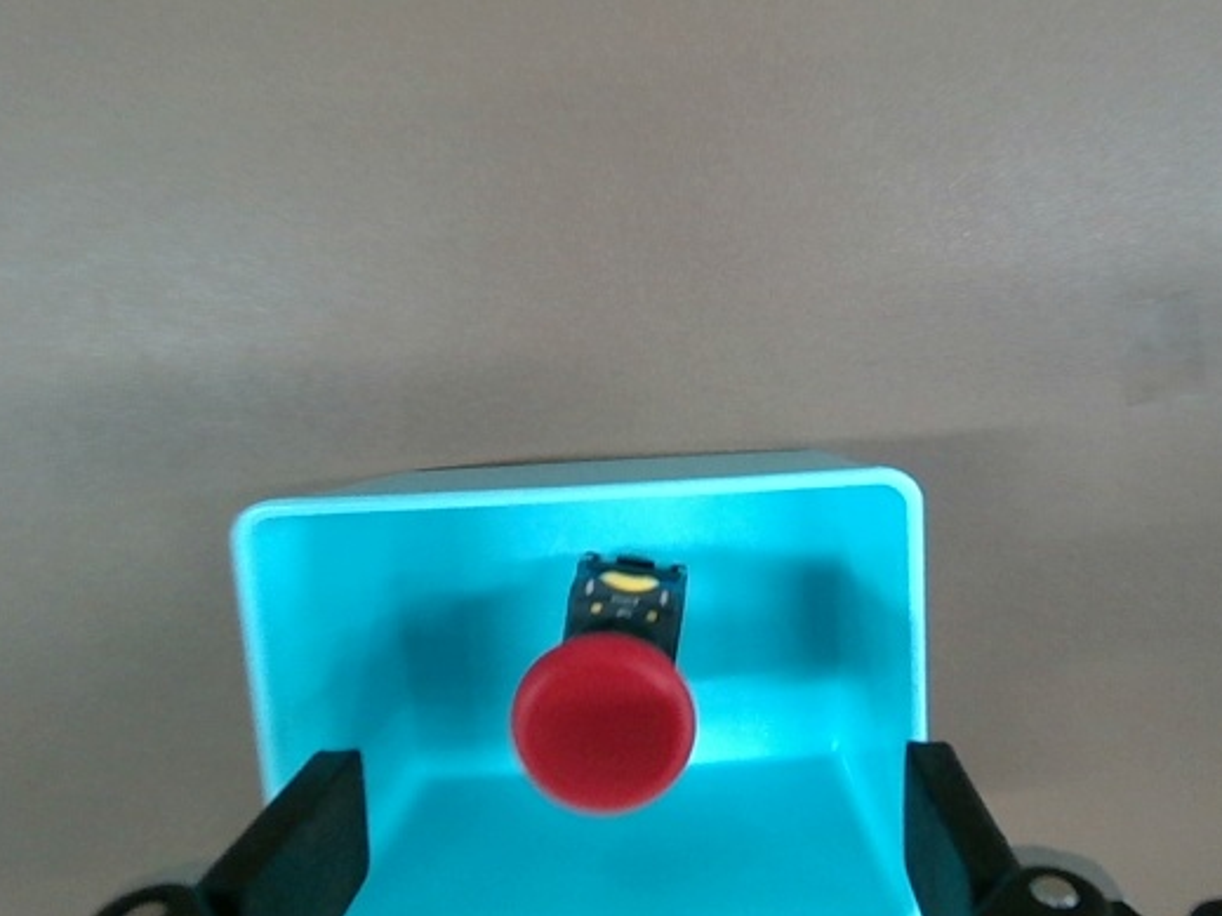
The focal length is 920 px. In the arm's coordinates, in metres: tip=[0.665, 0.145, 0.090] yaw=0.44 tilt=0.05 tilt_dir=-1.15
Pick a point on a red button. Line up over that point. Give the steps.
Red button: pixel (606, 724)
Where the gripper would land: (645, 721)
Offset right in the image ≈ -0.008 m
Offset up in the image ≈ -0.001 m
Image right, in the arm's axes = (cos(yaw), sin(yaw)) = (cos(0.44), sin(0.44)) = (0.905, 0.426)
Image up, in the arm's axes = (-sin(yaw), cos(yaw)) = (-0.426, 0.905)
Move = offset right × image right + offset up × image up = -0.008 × (0.905, 0.426) + (-0.001) × (-0.426, 0.905) = (-0.007, -0.004) m
Target = tip + move = (0.665, 0.145) + (-0.007, -0.004) = (0.658, 0.141) m
Distance to move = √((-0.007)² + (-0.004)²) = 0.008 m
Lined up before the move (within 0.02 m)? 0.008 < 0.02, so yes
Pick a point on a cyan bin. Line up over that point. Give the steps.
Cyan bin: pixel (575, 490)
Where the gripper would land: (645, 721)
Offset right in the image ≈ -0.014 m
Offset up in the image ≈ 0.045 m
Image right, in the arm's axes = (cos(yaw), sin(yaw)) = (cos(0.44), sin(0.44)) = (0.905, 0.426)
Image up, in the arm's axes = (-sin(yaw), cos(yaw)) = (-0.426, 0.905)
Move = offset right × image right + offset up × image up = -0.014 × (0.905, 0.426) + 0.045 × (-0.426, 0.905) = (-0.032, 0.035) m
Target = tip + move = (0.665, 0.145) + (-0.032, 0.035) = (0.633, 0.180) m
Distance to move = √((-0.032)² + 0.035²) = 0.047 m
Lined up before the move (within 0.02 m)? 0.047 ≥ 0.02, so no
